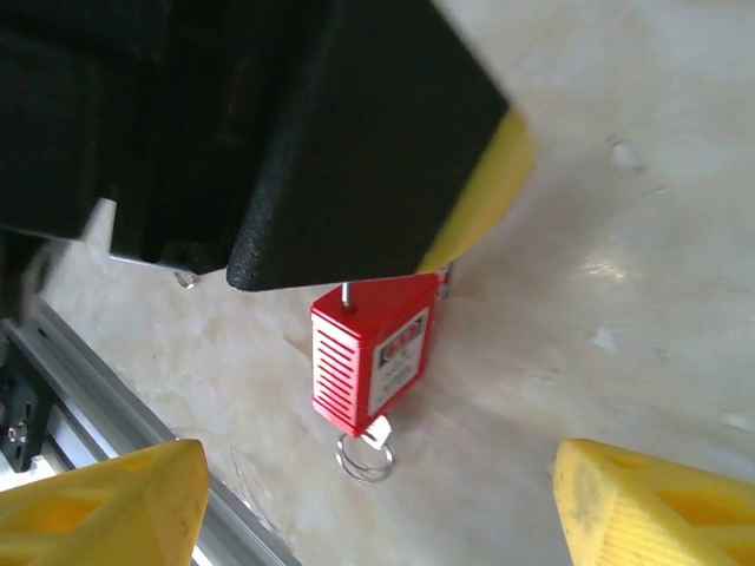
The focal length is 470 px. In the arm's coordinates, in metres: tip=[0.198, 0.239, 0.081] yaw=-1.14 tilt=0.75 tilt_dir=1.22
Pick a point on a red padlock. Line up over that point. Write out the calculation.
Red padlock: at (368, 355)
Spot straight below the gripper: (501, 402)
Error right in the image ≈ -0.020 m
Error up in the image ≈ 0.019 m
Image right, in the arm's axes = (cos(yaw), sin(yaw)) = (cos(-1.14), sin(-1.14)) = (0.418, -0.909)
Image up, in the arm's axes = (-sin(yaw), cos(yaw)) = (0.909, 0.418)
Move = error right × image right + error up × image up = -0.020 × (0.418, -0.909) + 0.019 × (0.909, 0.418) = (0.009, 0.026) m
New position = tip + move = (0.198, 0.239) + (0.009, 0.026) = (0.207, 0.265) m
Distance to move = √(0.009² + 0.026²) = 0.028 m
Lined up before the move (within 0.02 m)? 0.028 ≥ 0.02, so no
